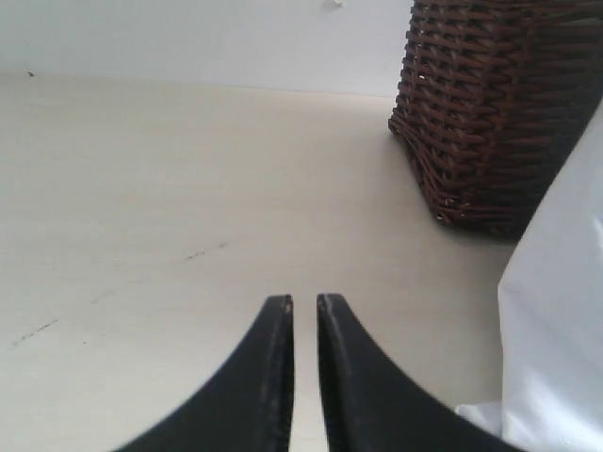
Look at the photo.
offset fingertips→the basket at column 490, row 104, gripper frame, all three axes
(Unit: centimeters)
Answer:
14.0 centimeters to the right, 2.0 centimeters up, 25.2 centimeters forward
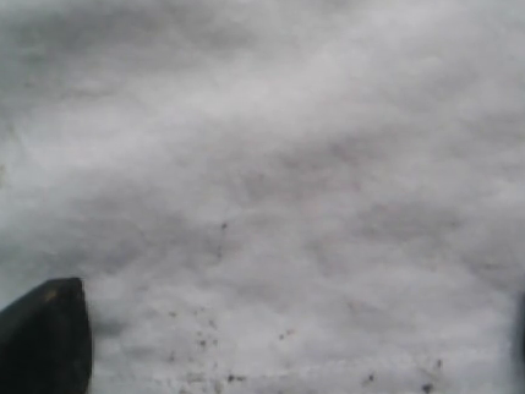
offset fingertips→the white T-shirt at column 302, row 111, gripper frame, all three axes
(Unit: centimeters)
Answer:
0.1 centimeters to the left, 3.8 centimeters up, 1.4 centimeters forward
